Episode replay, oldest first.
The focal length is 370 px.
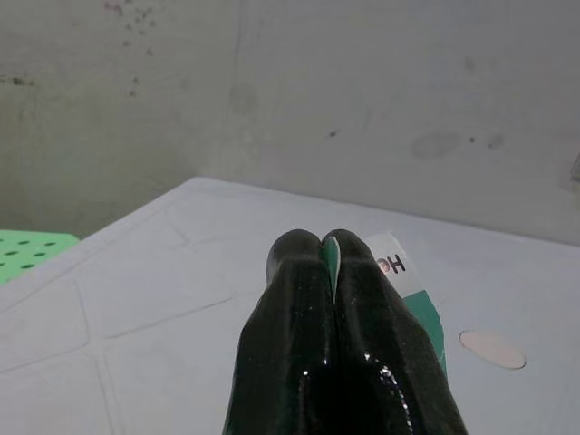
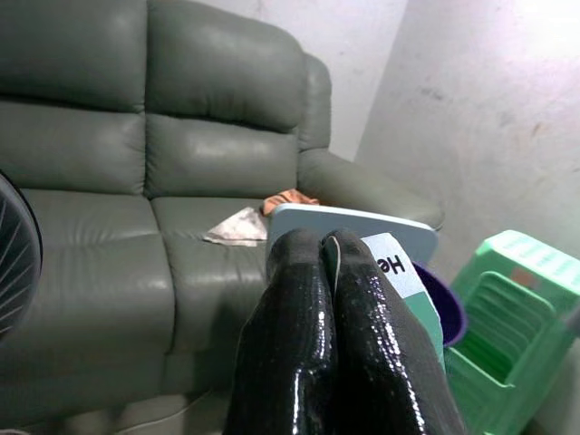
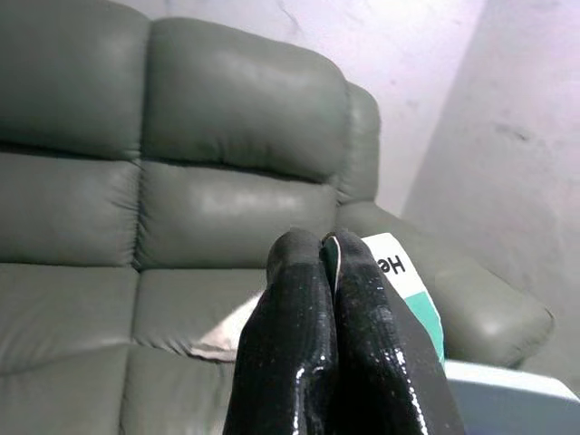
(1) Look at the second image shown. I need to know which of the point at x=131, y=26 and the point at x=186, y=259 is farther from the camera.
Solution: The point at x=131, y=26 is more distant.
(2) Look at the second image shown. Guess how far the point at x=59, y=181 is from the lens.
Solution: Approximately 94.0 cm.
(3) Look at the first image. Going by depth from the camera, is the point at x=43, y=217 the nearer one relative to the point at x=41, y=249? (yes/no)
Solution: no
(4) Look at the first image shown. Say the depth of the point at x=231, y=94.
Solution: It's roughly 66.6 cm from the lens.
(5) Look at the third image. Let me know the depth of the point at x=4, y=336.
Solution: Somewhere near 56.3 cm.
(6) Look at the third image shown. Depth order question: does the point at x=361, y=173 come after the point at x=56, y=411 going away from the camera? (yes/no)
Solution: yes
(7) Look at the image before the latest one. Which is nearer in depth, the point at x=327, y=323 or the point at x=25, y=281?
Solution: The point at x=327, y=323 is the nearer one.
